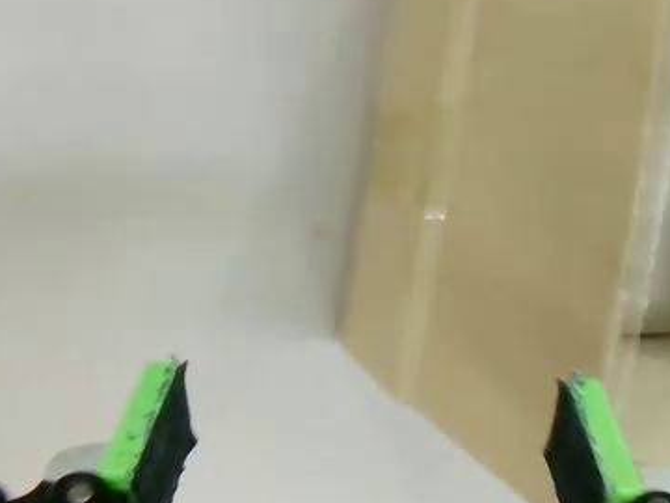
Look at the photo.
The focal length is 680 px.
Q1. How far from the point at column 473, row 226 is the point at column 656, row 282? Measure in centimeters. No need to be exact.
A1. 30

Q2. Please compare the point at column 473, row 226 and the point at column 248, row 386 and say which is nearer to the camera.
A2. point at column 473, row 226

Q3. Does the point at column 177, row 293 appear deeper in the image than the point at column 656, row 282? Return a boolean.
A3. False

